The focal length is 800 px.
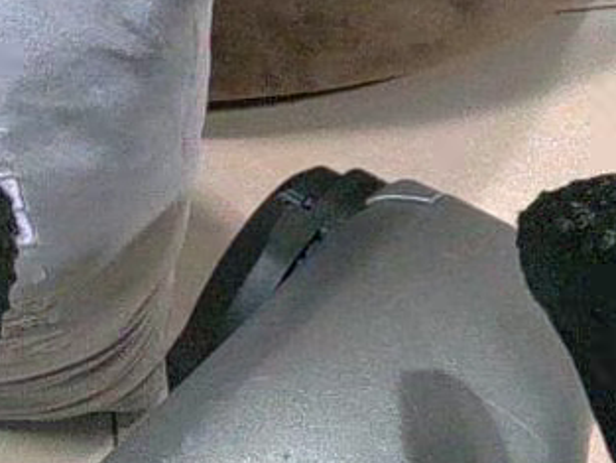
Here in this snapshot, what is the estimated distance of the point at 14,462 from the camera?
0.454 meters

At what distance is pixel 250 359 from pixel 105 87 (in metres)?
0.076

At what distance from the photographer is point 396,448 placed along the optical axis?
124mm

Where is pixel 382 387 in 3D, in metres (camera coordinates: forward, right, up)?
(0.131, 0.011, -0.024)

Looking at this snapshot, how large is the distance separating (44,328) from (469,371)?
172 mm

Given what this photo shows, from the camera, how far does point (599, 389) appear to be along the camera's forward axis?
0.097m

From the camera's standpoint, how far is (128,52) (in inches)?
6.56

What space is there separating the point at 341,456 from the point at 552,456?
0.035 meters

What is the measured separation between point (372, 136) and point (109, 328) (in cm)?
31.9

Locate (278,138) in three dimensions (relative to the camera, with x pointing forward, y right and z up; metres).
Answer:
(0.558, -0.021, 0.064)

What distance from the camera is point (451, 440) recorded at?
12.7 centimetres

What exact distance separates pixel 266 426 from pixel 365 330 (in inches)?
1.03

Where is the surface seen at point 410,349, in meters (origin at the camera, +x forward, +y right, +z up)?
(0.137, 0.016, -0.019)

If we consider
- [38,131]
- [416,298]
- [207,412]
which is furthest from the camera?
[38,131]

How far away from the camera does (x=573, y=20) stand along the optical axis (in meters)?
0.654

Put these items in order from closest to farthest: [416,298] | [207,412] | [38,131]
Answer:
[207,412] < [416,298] < [38,131]

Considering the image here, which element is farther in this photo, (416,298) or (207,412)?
(416,298)

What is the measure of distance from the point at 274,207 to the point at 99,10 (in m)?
0.055

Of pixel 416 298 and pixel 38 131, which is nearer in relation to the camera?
pixel 416 298

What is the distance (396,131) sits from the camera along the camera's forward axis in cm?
58.0

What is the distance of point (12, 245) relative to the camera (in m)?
0.100

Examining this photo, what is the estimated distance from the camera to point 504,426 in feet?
0.433
